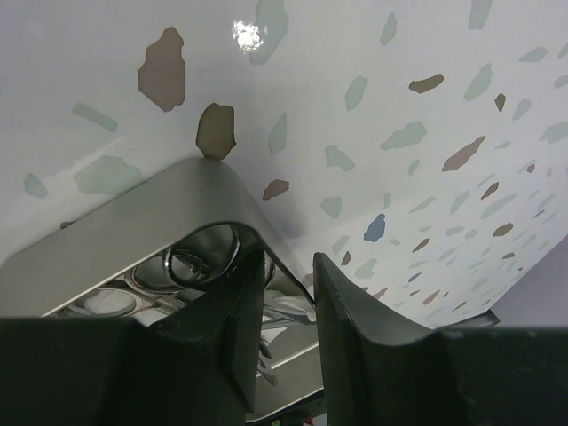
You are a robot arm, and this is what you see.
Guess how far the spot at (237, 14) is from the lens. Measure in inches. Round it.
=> 3 inches or so.
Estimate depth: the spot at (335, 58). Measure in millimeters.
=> The depth is 102 millimeters.
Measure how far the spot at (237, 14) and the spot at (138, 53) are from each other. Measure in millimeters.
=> roughly 26 millimeters
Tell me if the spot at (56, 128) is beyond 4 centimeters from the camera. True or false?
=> true
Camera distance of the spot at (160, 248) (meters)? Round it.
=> Roughly 0.09 meters.
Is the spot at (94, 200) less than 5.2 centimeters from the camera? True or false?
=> false
